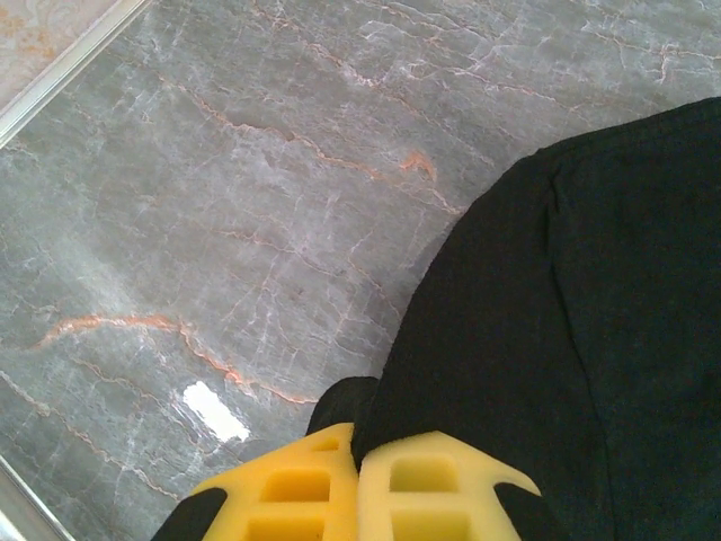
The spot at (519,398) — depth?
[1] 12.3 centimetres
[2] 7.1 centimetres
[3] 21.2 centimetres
[3] 21.2 centimetres
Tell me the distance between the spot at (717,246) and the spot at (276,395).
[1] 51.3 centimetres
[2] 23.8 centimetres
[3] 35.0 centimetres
[2] 23.8 centimetres
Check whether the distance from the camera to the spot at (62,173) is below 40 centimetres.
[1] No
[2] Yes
[2] Yes
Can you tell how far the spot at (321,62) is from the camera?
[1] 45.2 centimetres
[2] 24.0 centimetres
[2] 24.0 centimetres
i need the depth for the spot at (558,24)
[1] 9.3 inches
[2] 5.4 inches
[1] 9.3 inches
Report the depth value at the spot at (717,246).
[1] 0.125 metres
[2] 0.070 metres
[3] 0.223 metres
[3] 0.223 metres
